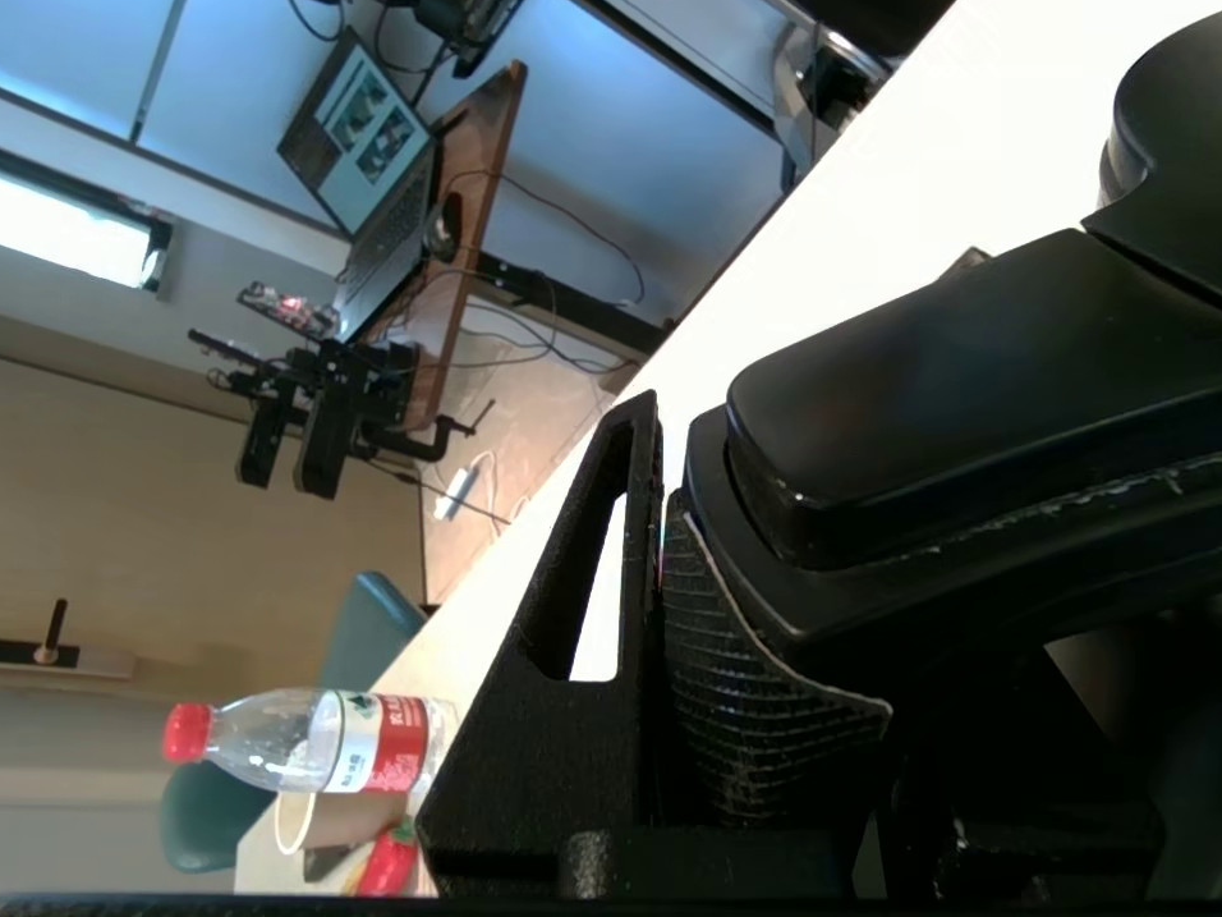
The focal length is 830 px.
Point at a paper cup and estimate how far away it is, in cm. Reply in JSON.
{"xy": [330, 819], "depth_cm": 61.1}
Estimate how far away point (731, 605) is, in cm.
7.3
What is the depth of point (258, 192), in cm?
157.8
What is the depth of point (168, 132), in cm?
144.7
